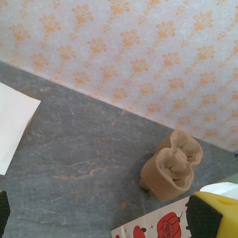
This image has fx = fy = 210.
Fingertips to the bag seen at column 157, row 232, what's the distance?
[A] 13.9 cm
[B] 29.4 cm
[C] 62.2 cm
[D] 131.4 cm
[B]
